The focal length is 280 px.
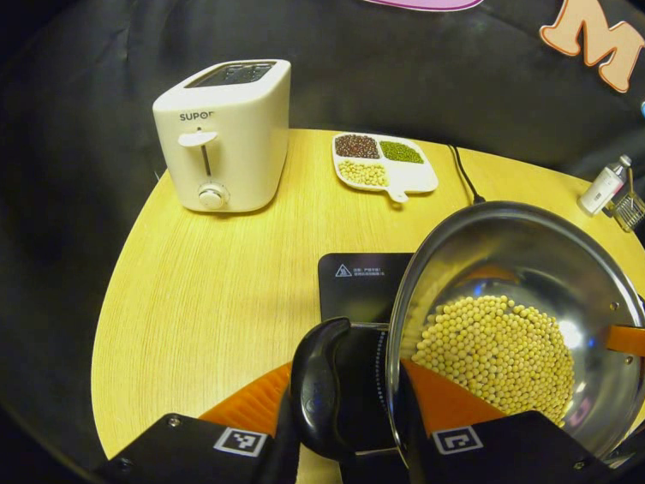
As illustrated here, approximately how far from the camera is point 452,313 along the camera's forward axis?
0.180 metres

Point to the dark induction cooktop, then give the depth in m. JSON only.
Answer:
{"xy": [358, 277], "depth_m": 0.215}

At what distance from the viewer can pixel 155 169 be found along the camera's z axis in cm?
44.7

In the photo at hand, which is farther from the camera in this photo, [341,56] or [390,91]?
[390,91]

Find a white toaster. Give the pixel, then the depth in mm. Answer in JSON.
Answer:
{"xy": [223, 136], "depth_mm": 218}

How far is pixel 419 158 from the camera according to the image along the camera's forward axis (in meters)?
0.400

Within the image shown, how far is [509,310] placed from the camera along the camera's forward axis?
182 mm

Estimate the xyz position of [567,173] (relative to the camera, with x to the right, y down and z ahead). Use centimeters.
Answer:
(64.4, -21.5, 48.9)

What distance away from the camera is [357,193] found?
0.350m

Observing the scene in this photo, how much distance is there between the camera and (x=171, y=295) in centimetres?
23.5

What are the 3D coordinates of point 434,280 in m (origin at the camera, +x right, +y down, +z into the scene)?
(0.075, 0.030, 0.171)

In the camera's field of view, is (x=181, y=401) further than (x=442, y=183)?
No

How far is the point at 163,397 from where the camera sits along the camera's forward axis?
0.561 ft

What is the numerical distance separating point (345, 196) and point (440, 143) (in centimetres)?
27.9

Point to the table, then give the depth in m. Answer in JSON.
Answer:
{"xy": [205, 292], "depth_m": 0.243}

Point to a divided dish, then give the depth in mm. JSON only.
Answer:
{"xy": [385, 163], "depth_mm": 379}

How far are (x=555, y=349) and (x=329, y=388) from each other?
0.687 feet

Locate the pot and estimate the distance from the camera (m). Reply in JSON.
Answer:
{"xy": [516, 320], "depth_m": 0.175}

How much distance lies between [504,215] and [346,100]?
35.4cm

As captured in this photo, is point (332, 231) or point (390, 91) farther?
point (390, 91)

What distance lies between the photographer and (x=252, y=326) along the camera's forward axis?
22.6 centimetres

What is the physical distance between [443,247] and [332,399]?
0.114m
